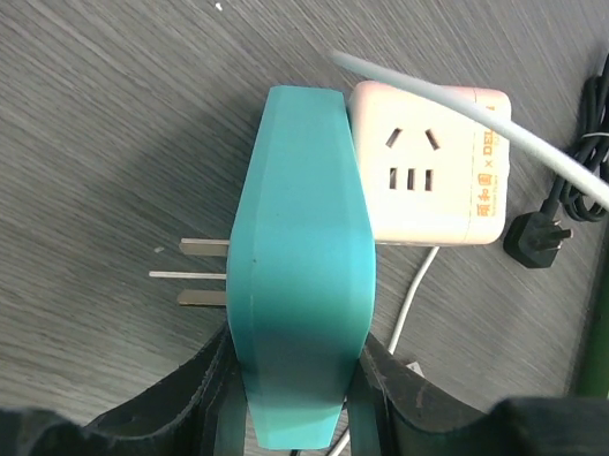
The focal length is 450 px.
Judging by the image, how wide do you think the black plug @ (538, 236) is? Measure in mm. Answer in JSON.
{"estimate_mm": 39}
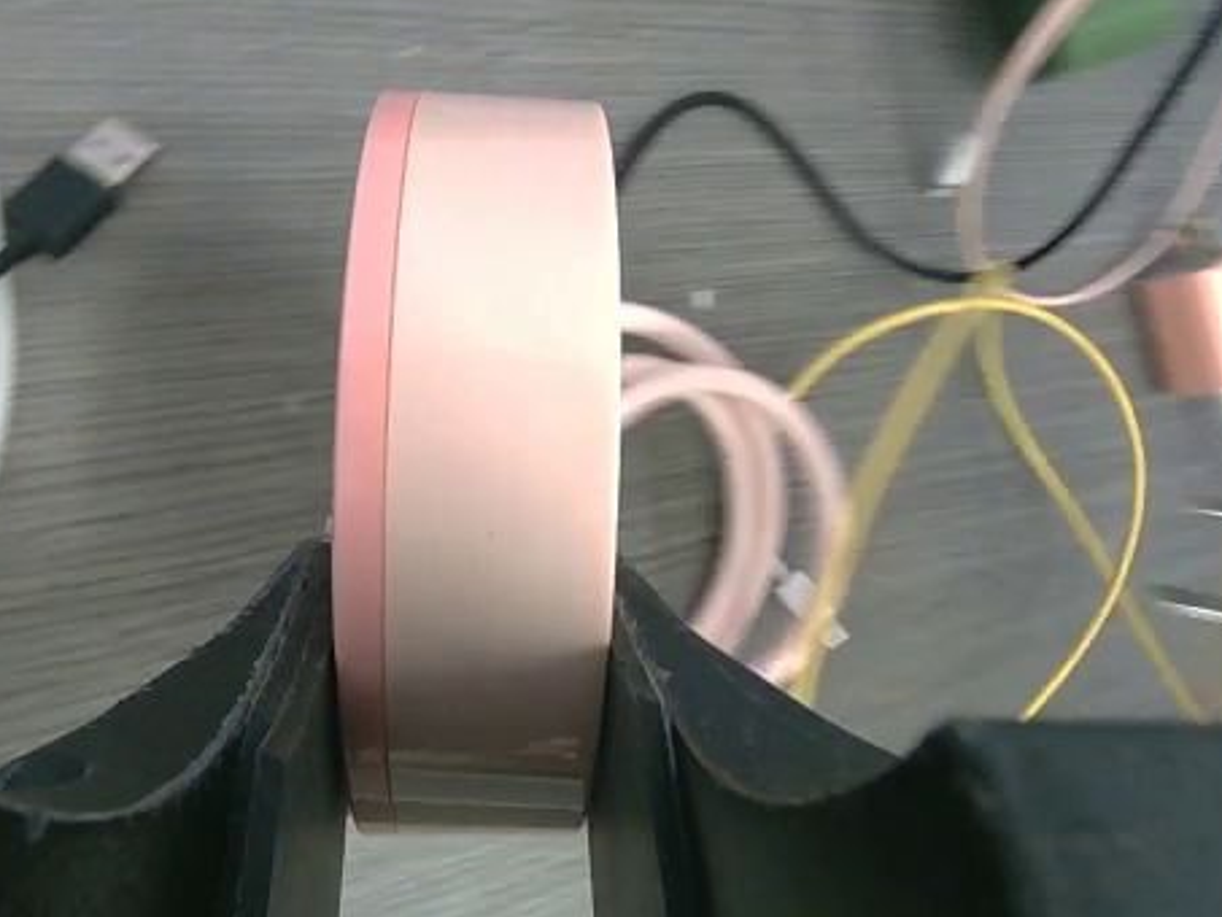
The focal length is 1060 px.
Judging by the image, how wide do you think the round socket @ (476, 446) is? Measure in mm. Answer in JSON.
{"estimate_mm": 27}
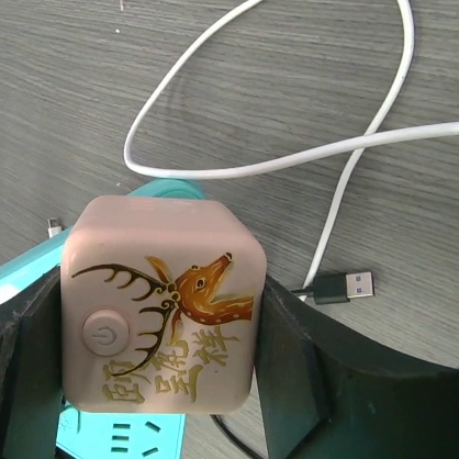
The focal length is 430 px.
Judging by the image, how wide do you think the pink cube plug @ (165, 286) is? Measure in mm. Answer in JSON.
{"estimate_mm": 54}
